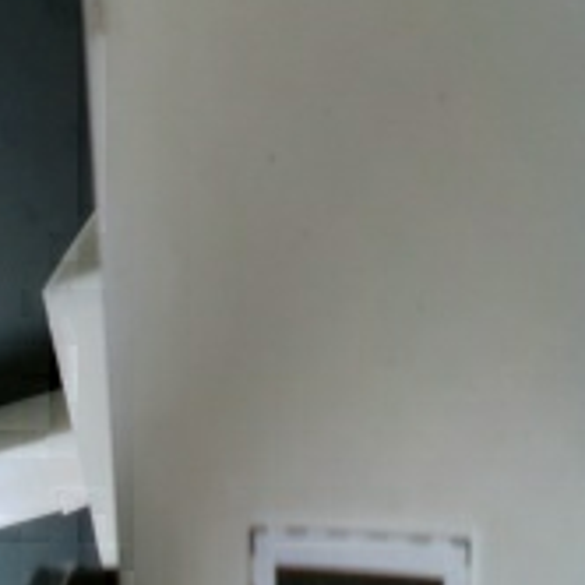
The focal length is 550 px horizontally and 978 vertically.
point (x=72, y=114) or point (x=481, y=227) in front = Point (x=481, y=227)
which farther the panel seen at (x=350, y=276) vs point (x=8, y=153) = Point (x=8, y=153)
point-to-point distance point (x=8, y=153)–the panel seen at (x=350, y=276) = 22.3 cm
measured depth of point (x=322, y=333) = 6.5 cm
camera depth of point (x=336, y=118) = 6.2 cm
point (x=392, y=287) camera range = 6.4 cm
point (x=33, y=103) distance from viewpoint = 24.0 cm
